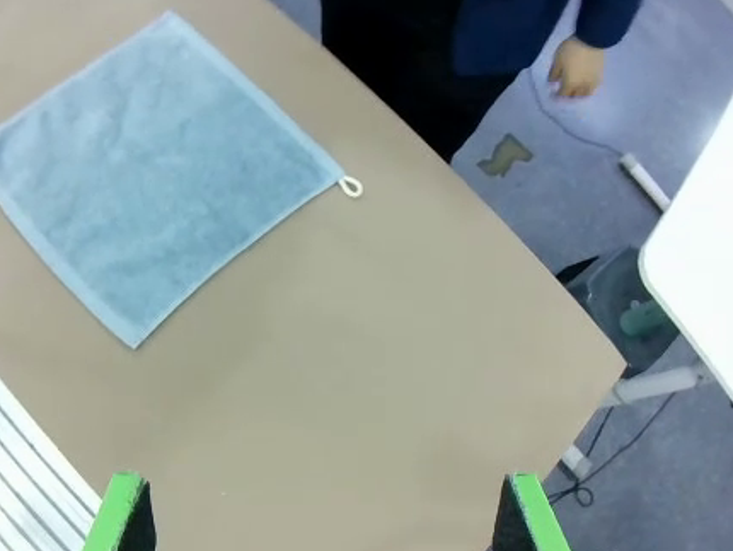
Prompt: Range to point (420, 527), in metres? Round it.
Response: The camera is 0.66 m from point (420, 527).

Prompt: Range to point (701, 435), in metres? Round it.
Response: The camera is 1.85 m from point (701, 435).

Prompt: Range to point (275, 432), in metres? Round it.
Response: The camera is 0.66 m from point (275, 432).

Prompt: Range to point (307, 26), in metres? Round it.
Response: The camera is 1.94 m from point (307, 26).

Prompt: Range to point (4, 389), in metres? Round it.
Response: The camera is 0.71 m from point (4, 389).

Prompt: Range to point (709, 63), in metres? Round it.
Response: The camera is 2.49 m from point (709, 63).

